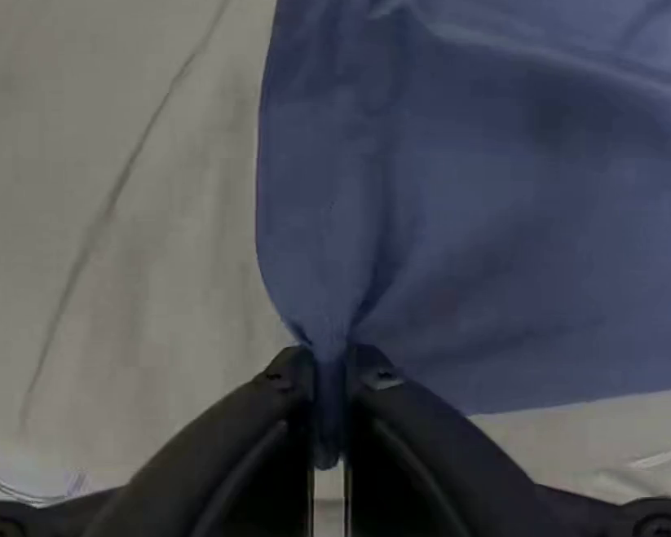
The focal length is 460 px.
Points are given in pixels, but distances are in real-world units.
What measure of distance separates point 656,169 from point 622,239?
0.037 m

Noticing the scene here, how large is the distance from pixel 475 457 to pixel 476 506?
1.1 cm

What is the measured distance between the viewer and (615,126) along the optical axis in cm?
16.5

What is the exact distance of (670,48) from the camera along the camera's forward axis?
0.582 feet

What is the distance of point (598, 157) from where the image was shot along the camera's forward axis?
0.547 ft

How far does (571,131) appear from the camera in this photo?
16.3 centimetres

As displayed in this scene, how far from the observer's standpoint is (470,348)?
0.543ft

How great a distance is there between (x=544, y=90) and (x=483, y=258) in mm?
70

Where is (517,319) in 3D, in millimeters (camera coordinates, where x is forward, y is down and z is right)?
(166, 21, 67)

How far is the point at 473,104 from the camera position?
0.158 metres

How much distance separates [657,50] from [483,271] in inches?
5.85

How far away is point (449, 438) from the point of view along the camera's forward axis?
3.11 inches

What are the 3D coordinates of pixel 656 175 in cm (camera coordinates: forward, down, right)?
(17.0, -3.3, 14.1)

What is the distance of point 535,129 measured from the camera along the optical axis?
16.1 centimetres

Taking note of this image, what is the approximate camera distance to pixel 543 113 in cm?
16.1

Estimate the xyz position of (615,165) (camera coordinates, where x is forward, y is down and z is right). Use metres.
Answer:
(0.168, -0.037, 0.117)
